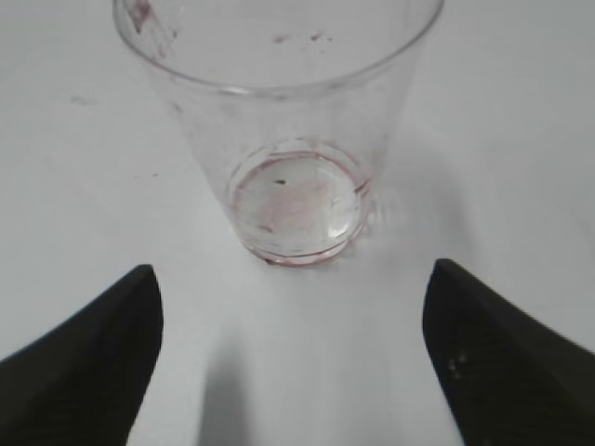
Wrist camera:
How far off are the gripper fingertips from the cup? 5.9 cm
